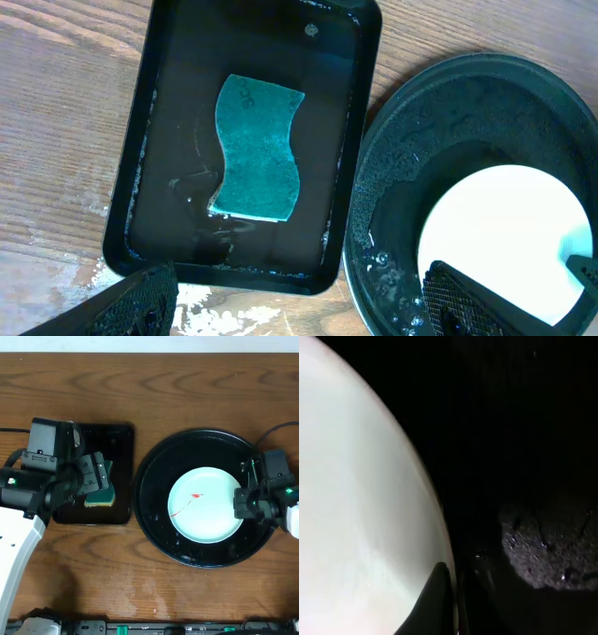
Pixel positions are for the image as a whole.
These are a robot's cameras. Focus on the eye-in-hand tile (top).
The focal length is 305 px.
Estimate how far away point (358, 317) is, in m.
0.31
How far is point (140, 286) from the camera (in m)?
0.08
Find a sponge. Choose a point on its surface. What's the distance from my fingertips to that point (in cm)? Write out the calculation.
Where the fingertips would meet: pixel (298, 275), depth: about 9.5 cm
Sponge: pixel (257, 148), depth: about 26.3 cm
Forward = object depth - fingertip depth = 26.3 - 9.5 = 16.8 cm
Right of the fingertips: about -3.7 cm
Down from the fingertips: about -5.1 cm
Straight-line distance = sqrt(forward^2 + right^2 + down^2) = sqrt(16.8^2 + (-3.7)^2 + (-5.1)^2) = 17.9 cm
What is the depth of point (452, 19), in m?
0.34
